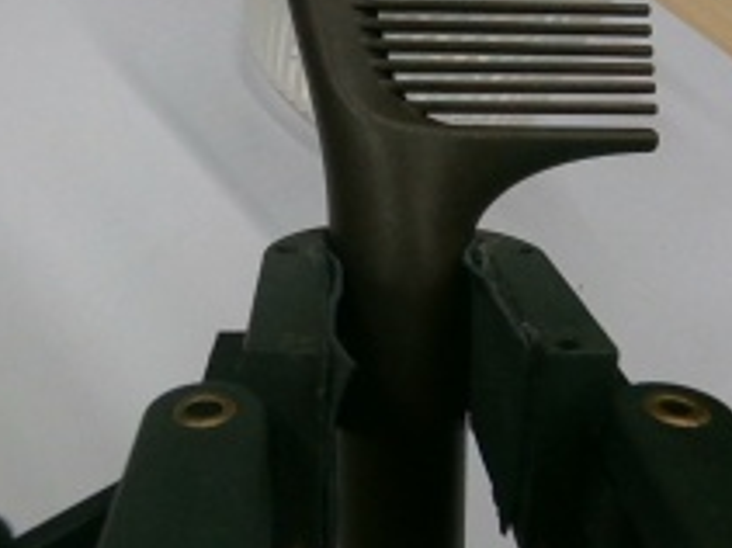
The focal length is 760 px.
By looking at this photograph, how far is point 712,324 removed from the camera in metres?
0.273

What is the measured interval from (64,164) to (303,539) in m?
0.217

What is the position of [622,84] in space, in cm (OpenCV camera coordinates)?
(3.2, -2.4, 9.5)

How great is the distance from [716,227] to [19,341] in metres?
0.254

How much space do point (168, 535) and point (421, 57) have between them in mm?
65

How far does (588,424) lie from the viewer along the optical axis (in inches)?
2.93

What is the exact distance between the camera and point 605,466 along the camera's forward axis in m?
0.073

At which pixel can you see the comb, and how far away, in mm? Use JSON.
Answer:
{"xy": [418, 265], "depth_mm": 92}

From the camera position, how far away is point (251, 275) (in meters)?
0.249

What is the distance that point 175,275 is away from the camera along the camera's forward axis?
0.244 metres

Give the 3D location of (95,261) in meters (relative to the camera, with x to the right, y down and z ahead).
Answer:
(-0.088, -0.004, 0.241)

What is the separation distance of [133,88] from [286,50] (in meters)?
0.062

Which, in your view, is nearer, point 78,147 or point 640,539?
point 640,539

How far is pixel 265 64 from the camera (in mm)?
286

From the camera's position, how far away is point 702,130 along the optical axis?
32.4 centimetres

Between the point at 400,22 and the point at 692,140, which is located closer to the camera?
the point at 400,22

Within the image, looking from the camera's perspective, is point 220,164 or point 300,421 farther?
point 220,164

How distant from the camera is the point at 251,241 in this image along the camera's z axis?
256 mm
